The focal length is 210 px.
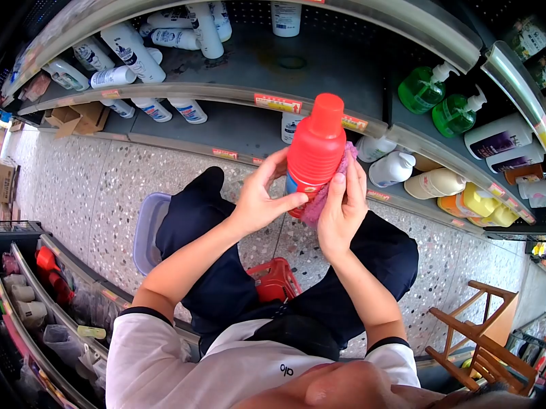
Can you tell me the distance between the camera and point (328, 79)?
390mm

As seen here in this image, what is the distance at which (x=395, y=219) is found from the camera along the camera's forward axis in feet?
2.728

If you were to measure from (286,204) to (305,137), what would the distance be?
0.098 metres

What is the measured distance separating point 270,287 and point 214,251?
37.1cm

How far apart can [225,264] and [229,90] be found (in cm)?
35.3

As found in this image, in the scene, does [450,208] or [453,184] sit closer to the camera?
[453,184]

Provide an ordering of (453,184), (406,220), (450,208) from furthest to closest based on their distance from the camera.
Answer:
(406,220)
(450,208)
(453,184)

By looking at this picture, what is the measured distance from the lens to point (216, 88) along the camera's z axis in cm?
38.7

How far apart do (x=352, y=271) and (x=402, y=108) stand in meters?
0.349

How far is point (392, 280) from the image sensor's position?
34.6 centimetres

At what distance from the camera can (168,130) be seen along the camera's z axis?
75.3cm

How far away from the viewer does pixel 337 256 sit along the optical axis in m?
0.286

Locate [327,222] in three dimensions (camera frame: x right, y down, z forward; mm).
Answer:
(72, 24, 273)

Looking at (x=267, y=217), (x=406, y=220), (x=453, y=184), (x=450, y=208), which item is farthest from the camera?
(x=406, y=220)

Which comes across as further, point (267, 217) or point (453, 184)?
point (453, 184)

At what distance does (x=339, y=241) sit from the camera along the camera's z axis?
27.7 cm

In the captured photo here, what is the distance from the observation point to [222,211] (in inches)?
15.31

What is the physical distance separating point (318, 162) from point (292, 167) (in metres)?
0.037

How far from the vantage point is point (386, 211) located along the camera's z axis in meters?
0.832

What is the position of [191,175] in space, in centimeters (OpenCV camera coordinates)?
(-35.5, -12.8, 86.1)

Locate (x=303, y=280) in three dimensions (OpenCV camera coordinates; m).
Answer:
(0.127, 0.315, 0.824)

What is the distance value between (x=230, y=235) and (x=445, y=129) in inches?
19.23

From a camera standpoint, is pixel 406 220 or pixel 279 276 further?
pixel 406 220
